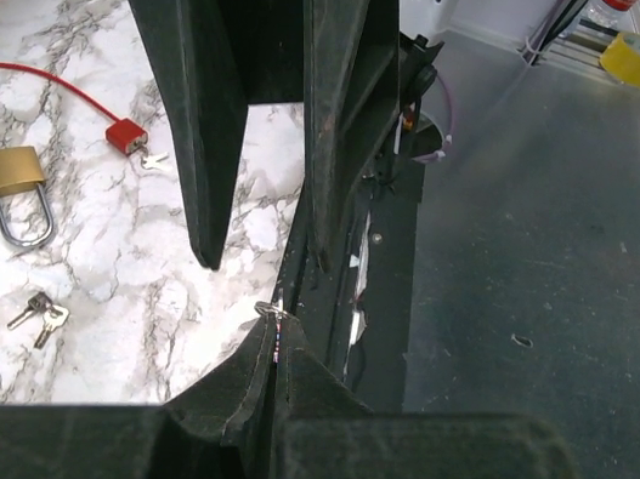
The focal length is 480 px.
| end effector lateral offset to the brass padlock located at (9, 171) | 11.0 inches left |
| gripper advance to level with the key located at (38, 302) | 6.8 inches |
| end effector lateral offset to the key located at (38, 302) | 9.1 inches left |
| fingertips to the brass padlock located at (9, 171) along approach axis | 11.5 inches |
